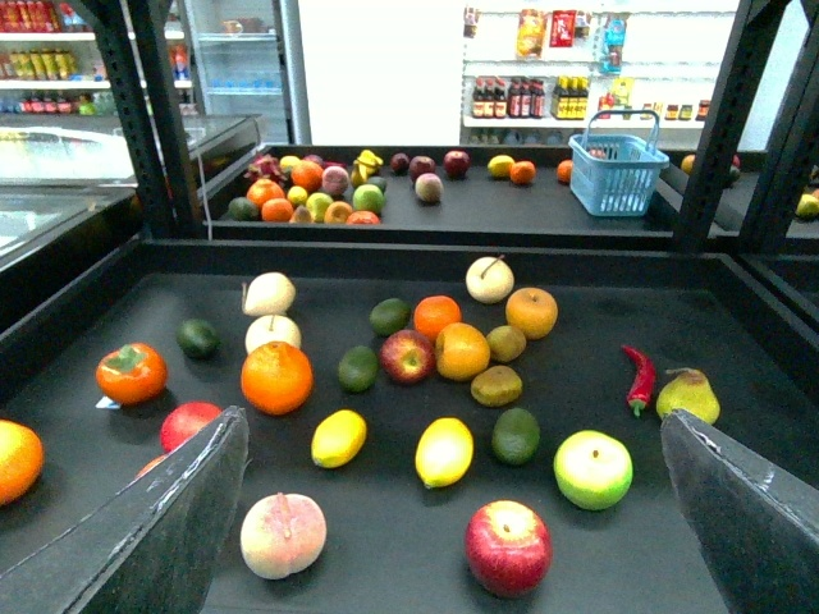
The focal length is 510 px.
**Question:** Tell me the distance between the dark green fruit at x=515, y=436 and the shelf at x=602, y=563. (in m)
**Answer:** 0.162 meters

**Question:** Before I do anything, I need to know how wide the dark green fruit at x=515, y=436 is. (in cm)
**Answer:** 5.7 centimeters

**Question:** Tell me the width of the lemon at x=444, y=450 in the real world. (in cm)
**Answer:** 7.0 centimeters

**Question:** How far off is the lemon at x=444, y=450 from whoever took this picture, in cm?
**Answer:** 58.5 centimeters

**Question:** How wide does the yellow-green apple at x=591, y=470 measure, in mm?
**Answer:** 86 millimeters

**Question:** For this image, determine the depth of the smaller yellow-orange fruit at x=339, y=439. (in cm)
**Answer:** 61.2 centimeters

